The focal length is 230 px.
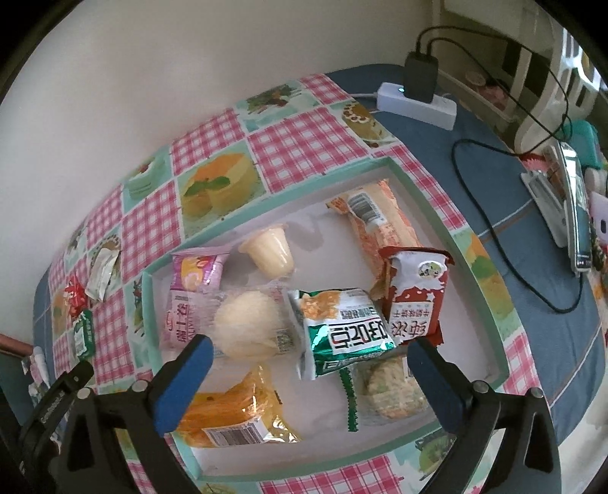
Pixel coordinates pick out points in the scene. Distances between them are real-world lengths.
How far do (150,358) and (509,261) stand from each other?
366mm

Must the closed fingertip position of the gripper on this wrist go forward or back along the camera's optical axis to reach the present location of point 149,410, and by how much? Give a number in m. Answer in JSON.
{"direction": "back", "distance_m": 0.077}

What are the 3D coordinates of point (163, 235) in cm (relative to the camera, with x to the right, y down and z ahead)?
(-18.7, -4.2, 26.1)

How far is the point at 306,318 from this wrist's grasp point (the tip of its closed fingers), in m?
0.015

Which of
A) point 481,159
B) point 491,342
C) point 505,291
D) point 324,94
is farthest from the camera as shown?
point 324,94

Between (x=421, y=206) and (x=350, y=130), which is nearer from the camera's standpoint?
(x=421, y=206)

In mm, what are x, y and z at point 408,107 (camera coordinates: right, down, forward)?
(136, -217, 241)

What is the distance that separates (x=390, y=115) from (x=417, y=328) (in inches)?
11.03

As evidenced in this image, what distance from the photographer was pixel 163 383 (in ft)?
0.208

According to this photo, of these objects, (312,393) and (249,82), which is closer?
(312,393)

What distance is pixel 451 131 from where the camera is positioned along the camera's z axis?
0.236 metres

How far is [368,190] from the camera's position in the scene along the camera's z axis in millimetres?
187

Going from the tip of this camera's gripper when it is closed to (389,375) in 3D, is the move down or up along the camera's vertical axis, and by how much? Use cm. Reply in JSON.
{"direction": "down", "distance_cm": 4.0}

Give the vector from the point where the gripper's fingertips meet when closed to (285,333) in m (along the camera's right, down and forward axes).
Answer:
(-0.017, 0.009, 0.025)

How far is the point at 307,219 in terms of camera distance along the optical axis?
0.223m

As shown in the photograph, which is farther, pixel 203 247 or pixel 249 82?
pixel 249 82

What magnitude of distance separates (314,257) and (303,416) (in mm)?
140

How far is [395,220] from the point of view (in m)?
0.169

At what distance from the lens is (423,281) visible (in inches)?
5.51

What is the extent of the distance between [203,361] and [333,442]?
5.42 inches

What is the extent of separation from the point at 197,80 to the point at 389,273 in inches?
16.03

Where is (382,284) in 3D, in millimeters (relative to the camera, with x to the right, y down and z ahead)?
(54, 13, 164)

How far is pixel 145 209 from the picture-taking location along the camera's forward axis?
285mm

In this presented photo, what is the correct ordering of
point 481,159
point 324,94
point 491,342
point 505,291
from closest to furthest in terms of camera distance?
point 491,342 < point 505,291 < point 481,159 < point 324,94

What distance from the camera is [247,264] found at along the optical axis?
220 millimetres

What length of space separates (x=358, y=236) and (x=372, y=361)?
4.00 inches

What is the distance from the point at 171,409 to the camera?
0.061m
